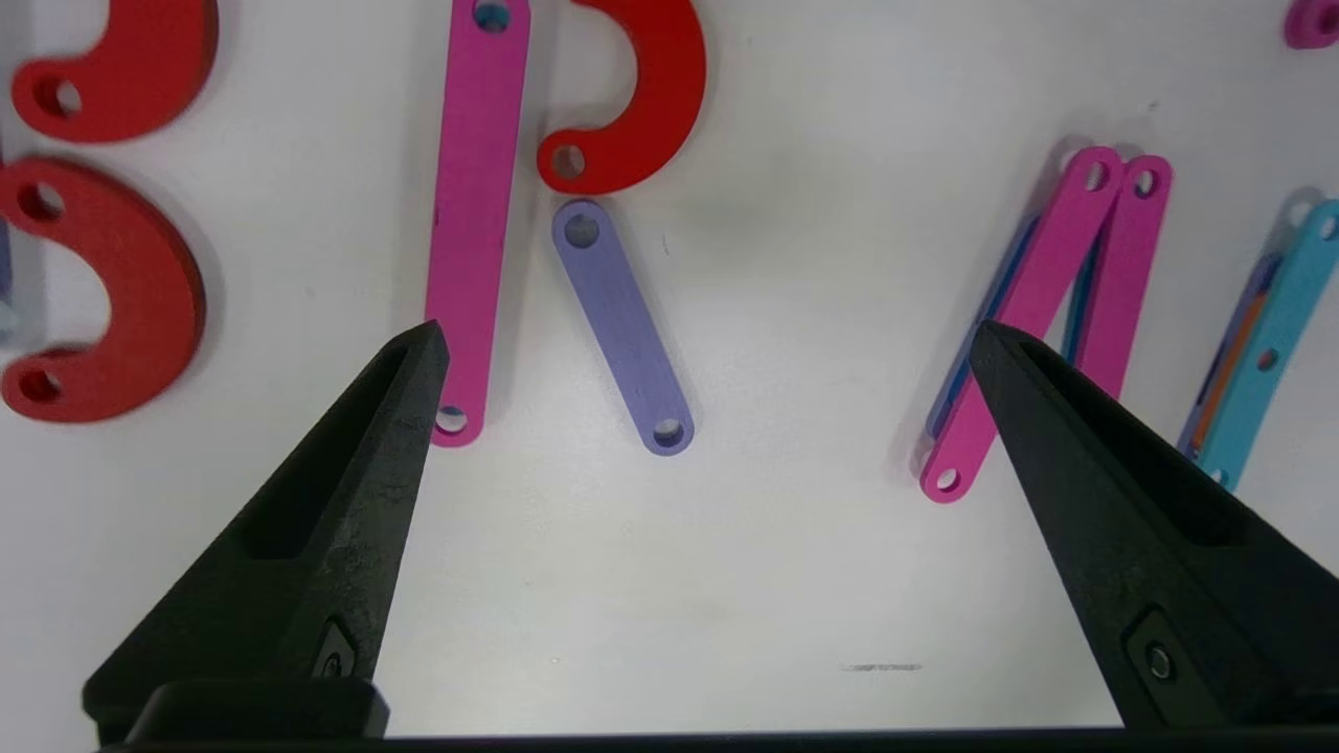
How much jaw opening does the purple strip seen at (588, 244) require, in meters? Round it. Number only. 0.02
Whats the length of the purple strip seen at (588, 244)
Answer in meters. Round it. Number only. 0.09
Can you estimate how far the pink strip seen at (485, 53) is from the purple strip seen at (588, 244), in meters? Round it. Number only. 0.06
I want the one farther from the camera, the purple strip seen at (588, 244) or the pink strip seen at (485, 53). purple strip
